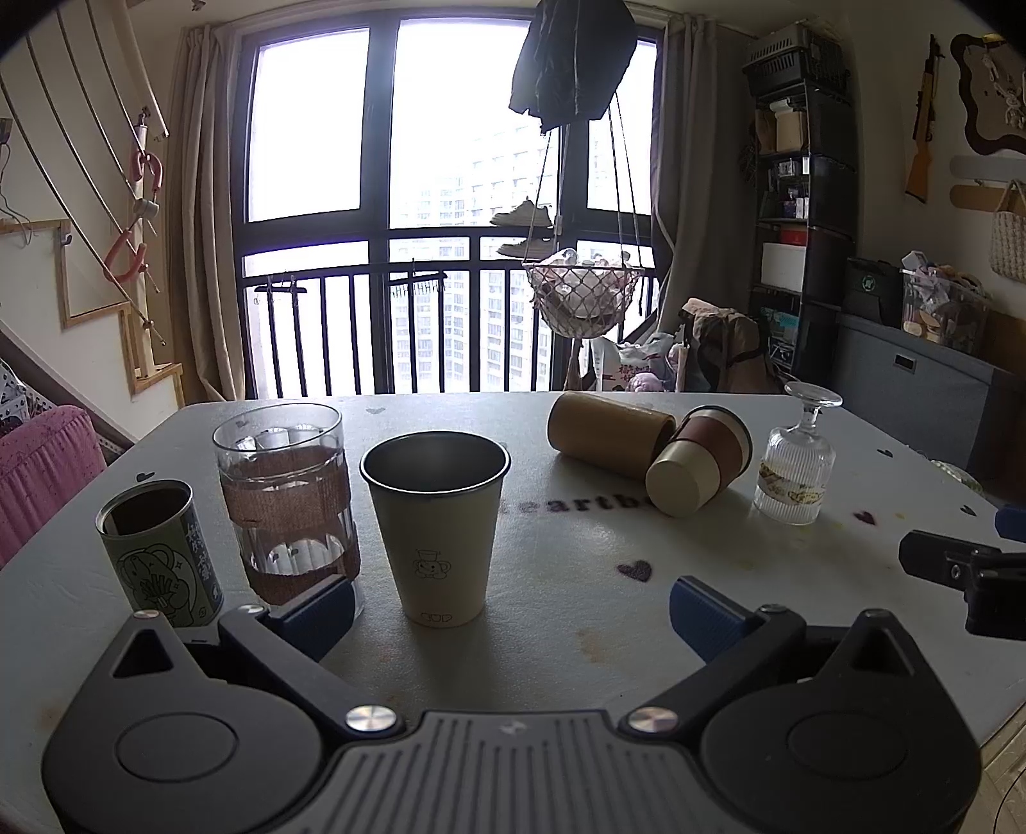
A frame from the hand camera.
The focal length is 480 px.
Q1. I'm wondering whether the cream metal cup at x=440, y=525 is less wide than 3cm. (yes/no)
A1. no

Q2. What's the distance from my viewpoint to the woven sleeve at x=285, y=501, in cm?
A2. about 22.0cm

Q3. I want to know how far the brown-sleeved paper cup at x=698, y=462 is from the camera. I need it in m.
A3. about 0.379m

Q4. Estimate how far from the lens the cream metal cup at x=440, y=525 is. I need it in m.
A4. about 0.236m

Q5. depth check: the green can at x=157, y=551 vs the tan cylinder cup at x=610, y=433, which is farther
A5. the tan cylinder cup

